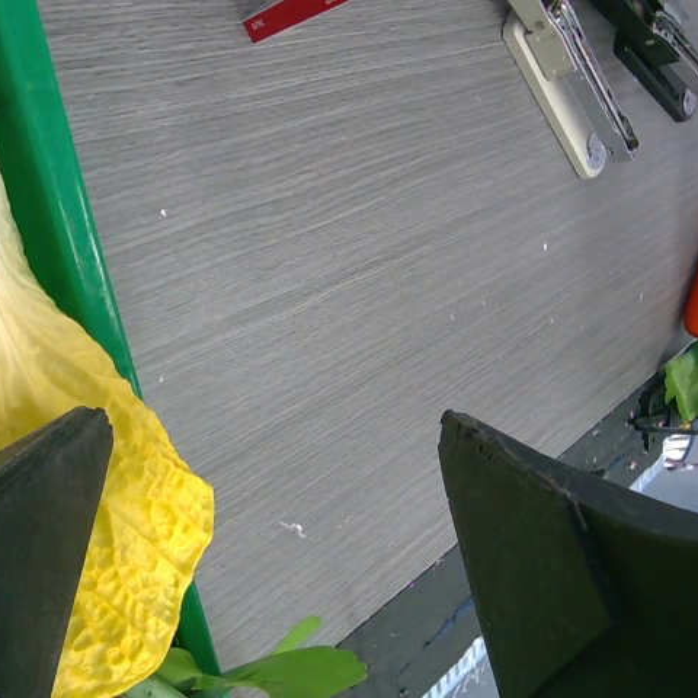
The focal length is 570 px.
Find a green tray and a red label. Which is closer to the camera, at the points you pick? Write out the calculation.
Green tray: at (0, 32), depth ≈ 14.5 cm
Red label: at (265, 25), depth ≈ 24.1 cm
Compare the depths: 14.5 < 24.1
Answer: green tray
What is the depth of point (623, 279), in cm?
50.9
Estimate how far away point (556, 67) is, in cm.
36.3
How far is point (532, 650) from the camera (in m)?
0.096
